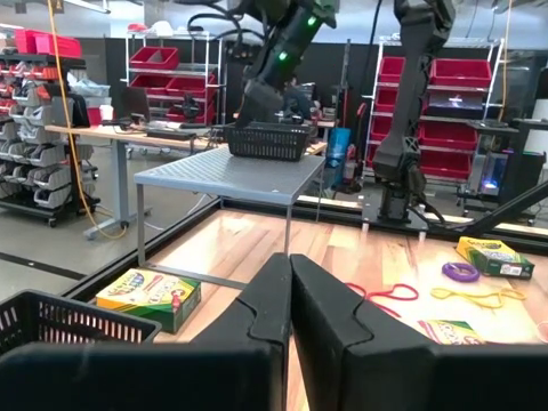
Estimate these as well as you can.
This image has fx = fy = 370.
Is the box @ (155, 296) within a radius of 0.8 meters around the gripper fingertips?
yes
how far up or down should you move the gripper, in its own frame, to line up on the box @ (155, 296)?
down 0.176 meters
